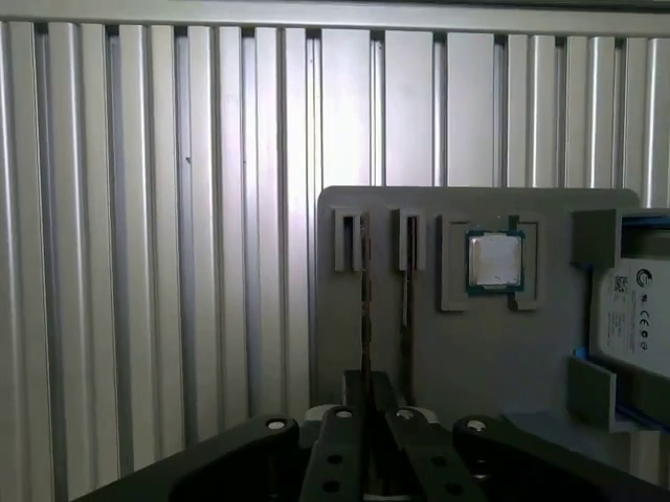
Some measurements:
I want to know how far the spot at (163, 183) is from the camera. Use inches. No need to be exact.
about 10 in
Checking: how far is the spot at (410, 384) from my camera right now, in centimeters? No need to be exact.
about 25 cm
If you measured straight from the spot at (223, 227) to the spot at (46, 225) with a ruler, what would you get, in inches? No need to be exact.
about 4 in
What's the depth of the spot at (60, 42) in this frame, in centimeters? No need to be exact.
about 24 cm
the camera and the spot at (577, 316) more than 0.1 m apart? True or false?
true
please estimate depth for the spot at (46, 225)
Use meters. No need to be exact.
about 0.24 m
